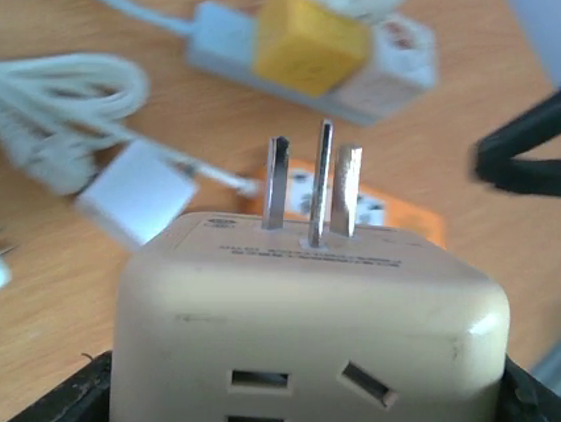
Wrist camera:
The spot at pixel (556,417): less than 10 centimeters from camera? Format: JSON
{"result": true}
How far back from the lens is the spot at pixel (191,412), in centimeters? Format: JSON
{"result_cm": 6.8}
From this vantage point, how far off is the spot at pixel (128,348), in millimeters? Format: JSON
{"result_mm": 68}
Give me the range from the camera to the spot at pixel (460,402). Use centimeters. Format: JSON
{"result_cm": 6.8}
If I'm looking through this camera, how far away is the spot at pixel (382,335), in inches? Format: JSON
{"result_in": 2.6}
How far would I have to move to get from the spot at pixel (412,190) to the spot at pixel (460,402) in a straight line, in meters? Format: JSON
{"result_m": 0.403}
